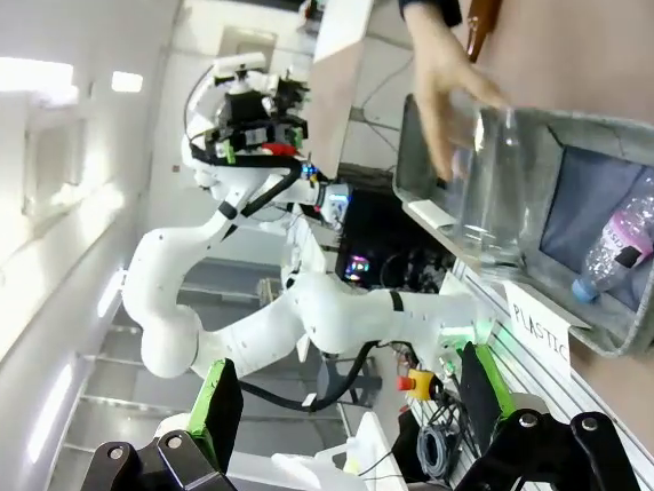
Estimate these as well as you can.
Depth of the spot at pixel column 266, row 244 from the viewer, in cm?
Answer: 617.4
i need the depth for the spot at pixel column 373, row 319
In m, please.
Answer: 0.863
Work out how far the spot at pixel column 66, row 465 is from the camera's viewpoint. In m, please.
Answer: 2.440
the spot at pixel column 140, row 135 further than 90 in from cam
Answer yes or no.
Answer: Yes.
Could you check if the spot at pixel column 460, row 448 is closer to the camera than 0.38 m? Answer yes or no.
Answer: No.
